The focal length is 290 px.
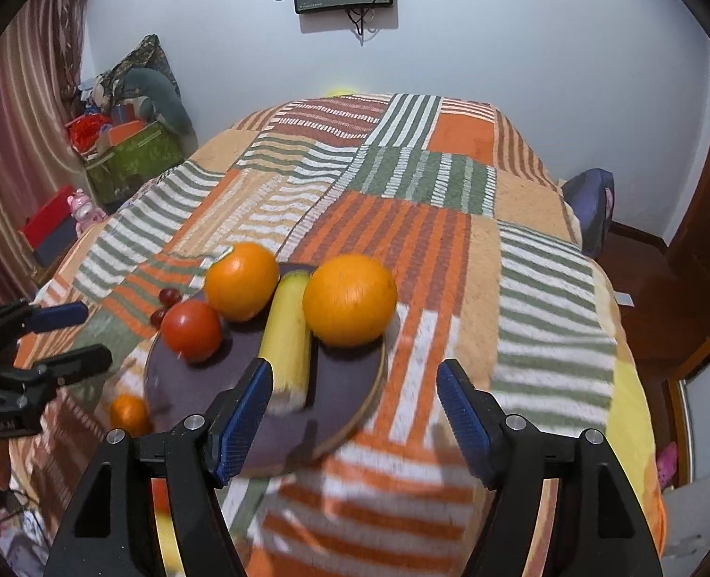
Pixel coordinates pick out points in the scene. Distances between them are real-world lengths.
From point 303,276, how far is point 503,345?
16.8cm

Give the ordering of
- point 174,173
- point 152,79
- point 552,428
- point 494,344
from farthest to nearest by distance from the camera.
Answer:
point 152,79 > point 174,173 > point 494,344 > point 552,428

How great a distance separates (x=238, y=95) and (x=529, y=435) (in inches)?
62.51

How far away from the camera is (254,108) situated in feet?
3.882

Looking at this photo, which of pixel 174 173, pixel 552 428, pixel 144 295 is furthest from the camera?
pixel 174 173

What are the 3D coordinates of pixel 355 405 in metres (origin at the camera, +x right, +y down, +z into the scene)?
(0.001, 0.070, 0.165)

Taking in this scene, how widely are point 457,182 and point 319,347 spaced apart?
0.975ft

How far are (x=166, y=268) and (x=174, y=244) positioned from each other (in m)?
0.051

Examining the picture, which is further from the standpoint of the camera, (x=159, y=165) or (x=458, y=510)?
(x=159, y=165)

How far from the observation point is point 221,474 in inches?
2.25

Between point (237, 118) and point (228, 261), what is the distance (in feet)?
4.687

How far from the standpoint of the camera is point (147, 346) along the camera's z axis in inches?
8.71

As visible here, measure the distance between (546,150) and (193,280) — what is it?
58.05 inches

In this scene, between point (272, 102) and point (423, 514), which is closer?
point (423, 514)

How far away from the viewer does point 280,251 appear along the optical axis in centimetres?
29.9

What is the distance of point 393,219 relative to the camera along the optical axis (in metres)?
0.329

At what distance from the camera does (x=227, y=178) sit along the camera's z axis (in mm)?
416

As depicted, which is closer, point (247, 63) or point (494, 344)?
point (494, 344)

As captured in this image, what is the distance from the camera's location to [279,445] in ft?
0.508

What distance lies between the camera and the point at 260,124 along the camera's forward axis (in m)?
0.482

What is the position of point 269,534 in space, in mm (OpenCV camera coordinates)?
(-50, 144, 120)

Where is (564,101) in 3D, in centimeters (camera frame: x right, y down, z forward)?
(93.2, -83.5, 83.5)

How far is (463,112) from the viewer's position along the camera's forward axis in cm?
49.5
